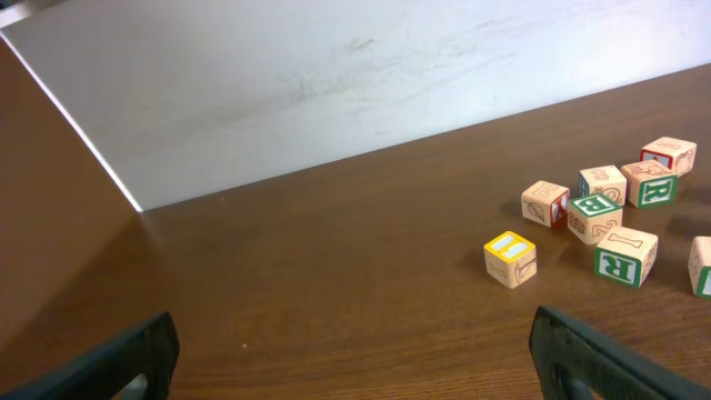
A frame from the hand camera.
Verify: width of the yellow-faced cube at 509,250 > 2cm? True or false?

True.

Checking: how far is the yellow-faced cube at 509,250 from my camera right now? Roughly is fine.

12in or so.

